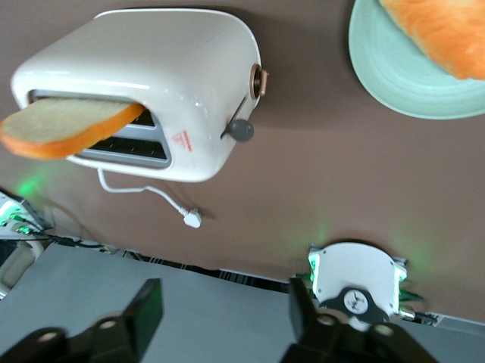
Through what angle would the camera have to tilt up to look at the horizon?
About 40 degrees
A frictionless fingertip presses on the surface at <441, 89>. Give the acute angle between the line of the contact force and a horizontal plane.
About 75 degrees
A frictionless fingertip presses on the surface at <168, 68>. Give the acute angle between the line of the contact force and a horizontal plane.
About 13 degrees
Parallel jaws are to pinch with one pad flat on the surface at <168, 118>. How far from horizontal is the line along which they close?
About 90 degrees
